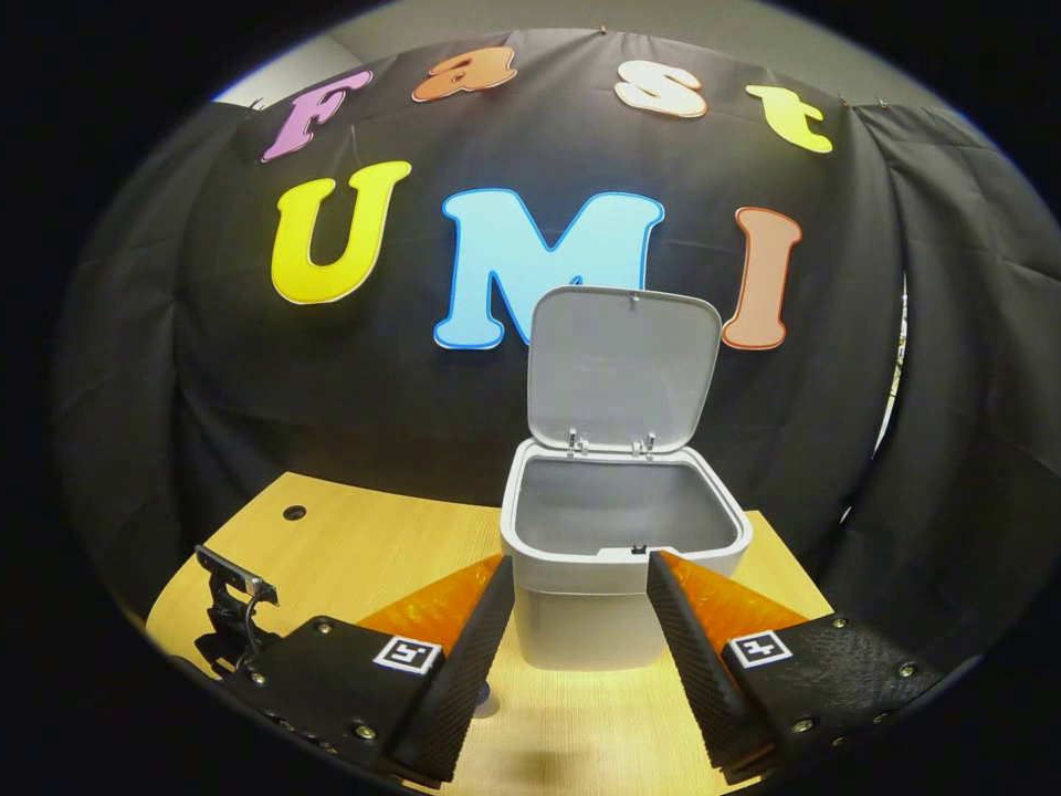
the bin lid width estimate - 0.186 metres
